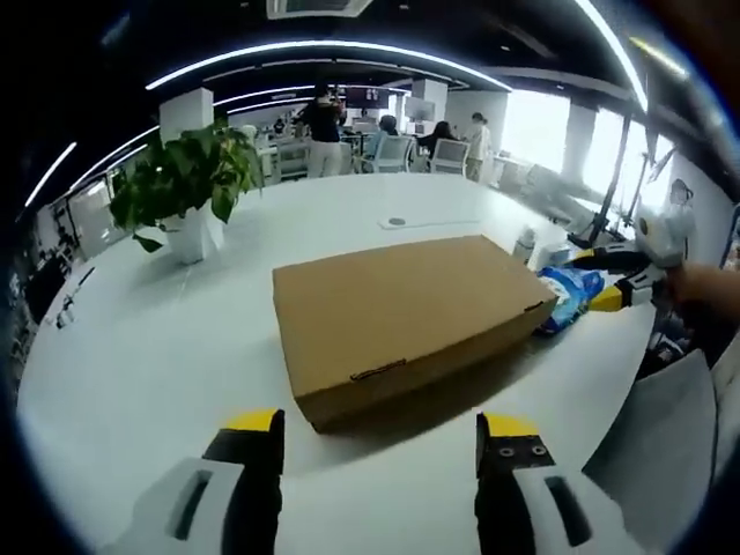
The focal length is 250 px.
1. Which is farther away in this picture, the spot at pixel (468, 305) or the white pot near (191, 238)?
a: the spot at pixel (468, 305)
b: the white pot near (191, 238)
b
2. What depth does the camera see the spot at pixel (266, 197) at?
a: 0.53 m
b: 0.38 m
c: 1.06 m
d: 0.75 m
d
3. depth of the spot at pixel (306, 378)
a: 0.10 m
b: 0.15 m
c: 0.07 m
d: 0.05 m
b
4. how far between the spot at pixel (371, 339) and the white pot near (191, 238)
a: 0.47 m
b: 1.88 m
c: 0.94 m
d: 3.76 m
a
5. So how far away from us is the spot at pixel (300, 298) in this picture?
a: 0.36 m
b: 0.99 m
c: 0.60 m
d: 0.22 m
d
